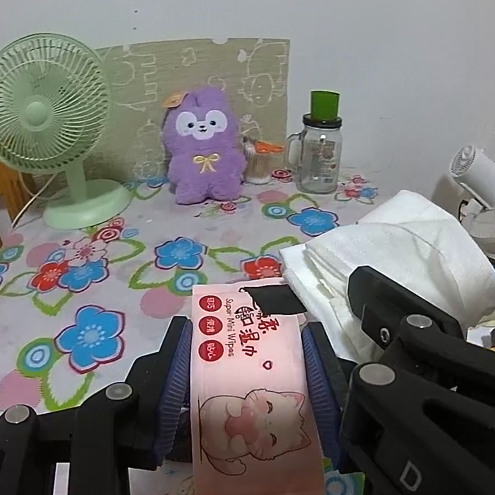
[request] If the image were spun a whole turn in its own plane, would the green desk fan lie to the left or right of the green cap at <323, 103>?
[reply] left
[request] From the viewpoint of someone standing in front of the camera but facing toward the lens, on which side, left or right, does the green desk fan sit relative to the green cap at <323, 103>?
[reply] right
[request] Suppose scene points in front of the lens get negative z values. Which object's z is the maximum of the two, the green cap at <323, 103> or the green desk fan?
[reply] the green desk fan
